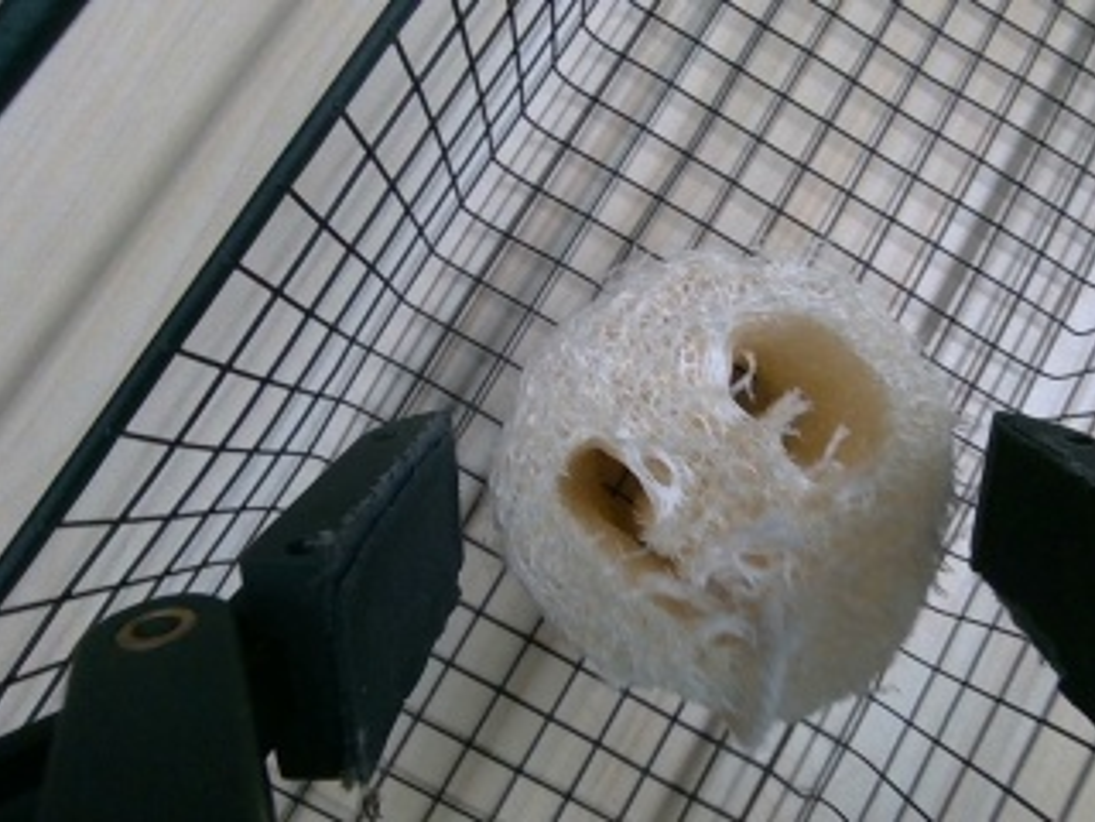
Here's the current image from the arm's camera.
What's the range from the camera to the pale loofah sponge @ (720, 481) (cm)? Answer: 9.5 cm
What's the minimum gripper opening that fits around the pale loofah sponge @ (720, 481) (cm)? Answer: 6.0 cm
